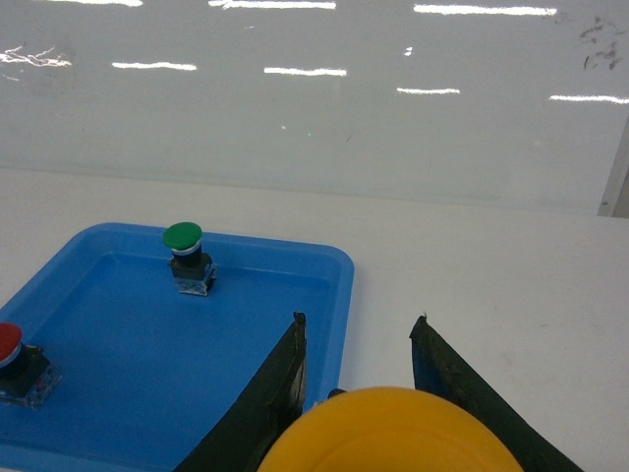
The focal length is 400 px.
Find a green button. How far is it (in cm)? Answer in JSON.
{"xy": [180, 236], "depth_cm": 37.8}
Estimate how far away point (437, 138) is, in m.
0.539
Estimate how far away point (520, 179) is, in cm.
54.9
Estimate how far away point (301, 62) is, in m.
0.523
